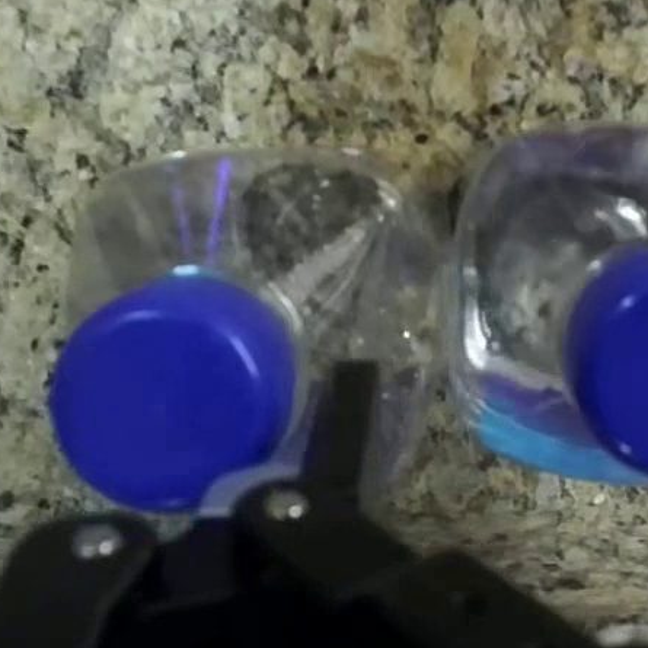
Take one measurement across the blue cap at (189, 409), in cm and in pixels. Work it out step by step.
True span ≈ 2.7 cm
Opposite edges: (113, 300), (231, 470)
Span in the image = sqrt((231 - 113)^2 + (470 - 300)^2) = 207 px
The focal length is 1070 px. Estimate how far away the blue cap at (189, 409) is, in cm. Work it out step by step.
Depth = focal length * true span / span in the image = 1070 * 2.7 / 207 = 14.0 cm
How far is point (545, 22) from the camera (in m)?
0.304
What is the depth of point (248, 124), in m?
0.308
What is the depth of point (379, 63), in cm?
30.6
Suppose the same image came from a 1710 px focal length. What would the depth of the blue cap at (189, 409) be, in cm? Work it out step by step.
Depth = focal length * true span / span in the image = 1710 * 2.7 / 207 = 22.3 cm
